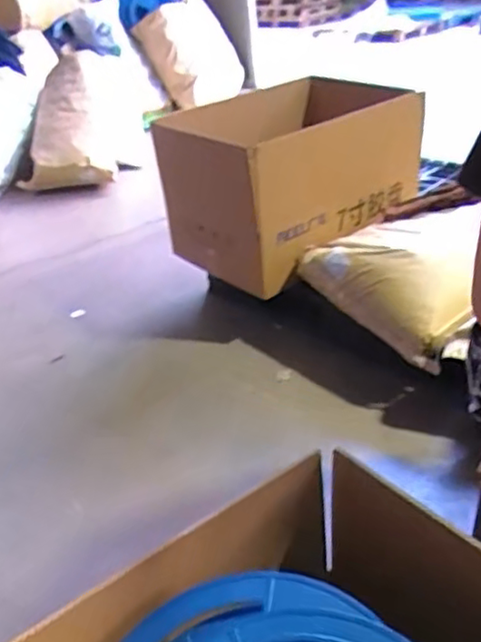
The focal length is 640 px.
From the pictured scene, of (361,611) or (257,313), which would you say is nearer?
(361,611)

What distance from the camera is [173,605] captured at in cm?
66.3

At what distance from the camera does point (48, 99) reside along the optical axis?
2.62 m

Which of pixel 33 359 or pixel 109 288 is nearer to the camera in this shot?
pixel 33 359

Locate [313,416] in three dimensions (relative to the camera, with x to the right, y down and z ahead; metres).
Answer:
(0.166, 0.216, 1.469)

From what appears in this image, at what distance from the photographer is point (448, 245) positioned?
1403 millimetres

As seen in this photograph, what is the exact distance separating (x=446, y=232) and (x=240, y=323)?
650 mm

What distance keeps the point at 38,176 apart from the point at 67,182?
0.394 feet

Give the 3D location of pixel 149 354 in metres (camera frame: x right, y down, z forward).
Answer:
(-0.240, 0.087, 1.681)

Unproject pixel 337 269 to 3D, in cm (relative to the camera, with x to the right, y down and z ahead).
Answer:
(22.5, -12.1, 148.6)

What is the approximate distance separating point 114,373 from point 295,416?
48.9 cm

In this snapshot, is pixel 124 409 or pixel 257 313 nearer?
pixel 124 409

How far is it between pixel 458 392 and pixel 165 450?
2.148 ft

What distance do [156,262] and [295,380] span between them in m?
0.77

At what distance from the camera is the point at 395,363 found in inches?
60.23

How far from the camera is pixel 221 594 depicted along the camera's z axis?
0.66m

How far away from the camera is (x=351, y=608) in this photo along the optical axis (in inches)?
24.07

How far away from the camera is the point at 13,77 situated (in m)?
2.64

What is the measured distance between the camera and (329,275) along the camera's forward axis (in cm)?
148.3

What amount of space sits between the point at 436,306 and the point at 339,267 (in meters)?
0.25

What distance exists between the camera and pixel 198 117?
5.225ft

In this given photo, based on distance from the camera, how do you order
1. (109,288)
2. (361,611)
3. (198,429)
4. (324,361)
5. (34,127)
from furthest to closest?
1. (34,127)
2. (109,288)
3. (324,361)
4. (198,429)
5. (361,611)

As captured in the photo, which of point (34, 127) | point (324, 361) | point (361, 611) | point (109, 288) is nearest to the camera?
point (361, 611)
